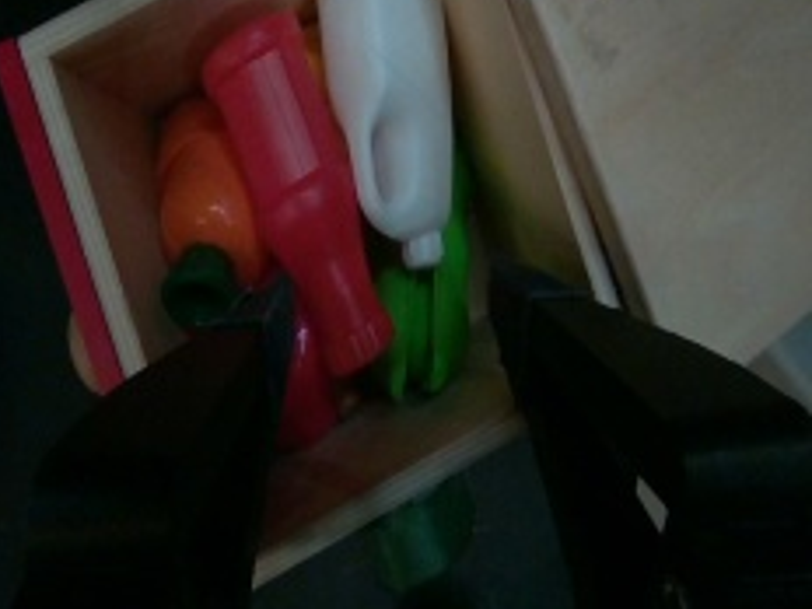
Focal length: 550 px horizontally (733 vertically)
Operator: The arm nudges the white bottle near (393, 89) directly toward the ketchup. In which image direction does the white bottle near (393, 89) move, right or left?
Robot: left
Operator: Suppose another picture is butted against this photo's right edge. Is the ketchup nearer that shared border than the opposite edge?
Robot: no
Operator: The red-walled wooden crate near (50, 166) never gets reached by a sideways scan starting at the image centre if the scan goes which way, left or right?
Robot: right
